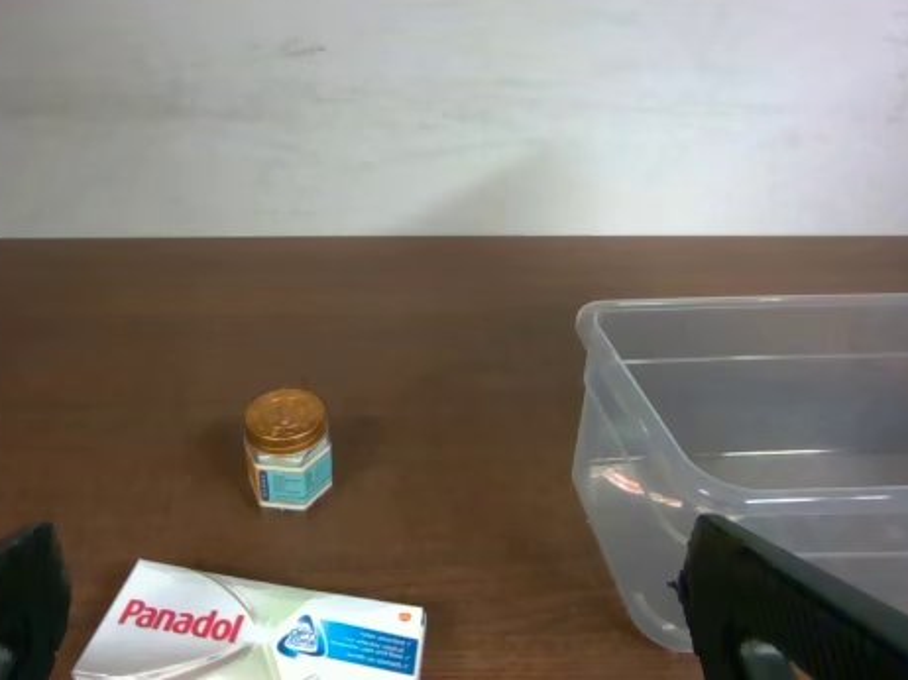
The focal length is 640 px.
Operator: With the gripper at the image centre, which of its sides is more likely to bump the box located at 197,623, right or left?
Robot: Left.
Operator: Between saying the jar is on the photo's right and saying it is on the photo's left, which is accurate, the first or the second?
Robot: The second.
